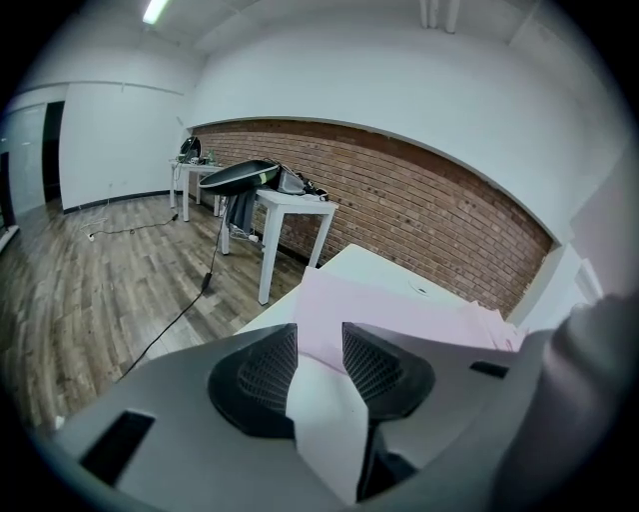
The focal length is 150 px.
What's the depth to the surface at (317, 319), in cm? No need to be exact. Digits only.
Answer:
16
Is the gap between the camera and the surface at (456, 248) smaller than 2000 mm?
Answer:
yes
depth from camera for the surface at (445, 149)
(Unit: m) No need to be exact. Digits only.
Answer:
0.75
